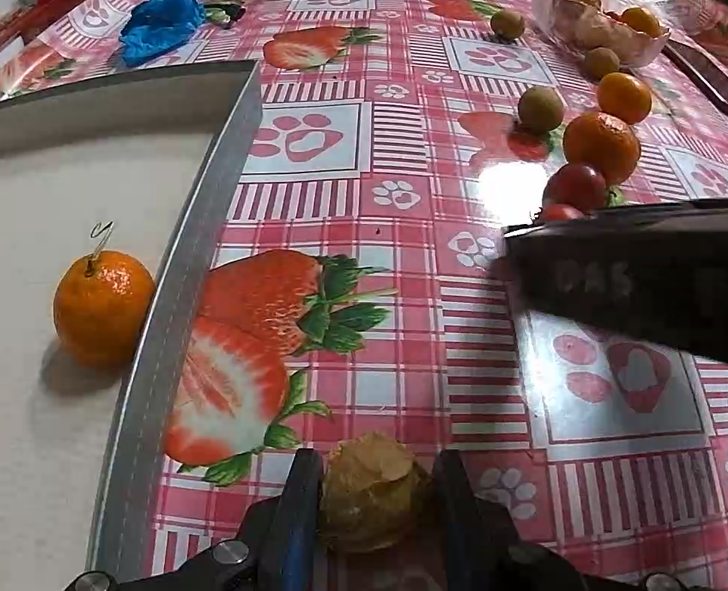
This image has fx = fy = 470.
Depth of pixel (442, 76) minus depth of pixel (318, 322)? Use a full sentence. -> The depth gap between pixel (318, 322) and the farther pixel (442, 76) is 117 millimetres.
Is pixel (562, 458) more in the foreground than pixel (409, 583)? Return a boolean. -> false
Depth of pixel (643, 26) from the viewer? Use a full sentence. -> The scene depth at pixel (643, 26) is 279 millimetres.
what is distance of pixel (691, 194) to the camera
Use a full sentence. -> Looking through the camera, pixel (691, 194) is about 213 millimetres away.
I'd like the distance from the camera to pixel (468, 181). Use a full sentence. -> Looking through the camera, pixel (468, 181) is about 201 millimetres away.
